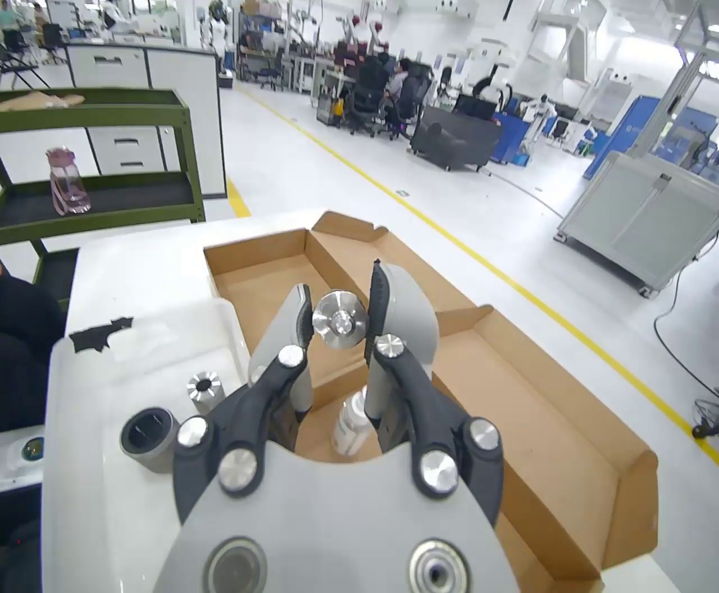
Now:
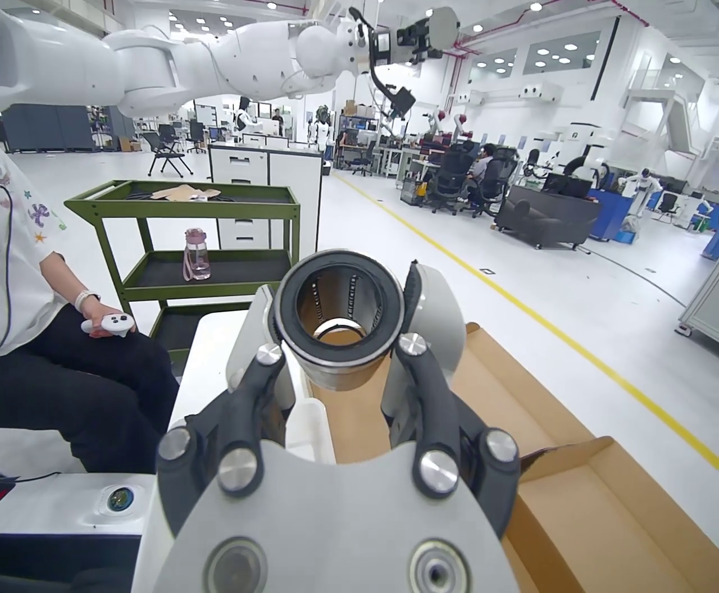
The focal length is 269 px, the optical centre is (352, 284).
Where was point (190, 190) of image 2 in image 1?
[44, 98]
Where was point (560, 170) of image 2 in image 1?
[470, 91]
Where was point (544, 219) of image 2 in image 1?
[453, 141]
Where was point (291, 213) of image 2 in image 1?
[180, 118]
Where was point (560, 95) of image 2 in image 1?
[475, 12]
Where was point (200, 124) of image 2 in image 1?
[56, 26]
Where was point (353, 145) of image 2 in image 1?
[258, 52]
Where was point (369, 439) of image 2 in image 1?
hidden
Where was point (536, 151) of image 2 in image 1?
[448, 69]
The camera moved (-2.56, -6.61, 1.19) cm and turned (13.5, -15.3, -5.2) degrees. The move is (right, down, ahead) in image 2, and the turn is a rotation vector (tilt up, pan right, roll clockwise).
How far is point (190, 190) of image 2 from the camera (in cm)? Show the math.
In image 1: (44, 98)
Lens distortion: too large to triangulate
Estimated depth ≈ 102.6 cm
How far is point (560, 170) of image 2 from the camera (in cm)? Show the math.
In image 1: (470, 91)
Lens distortion: too large to triangulate
Estimated depth ≈ 286.4 cm
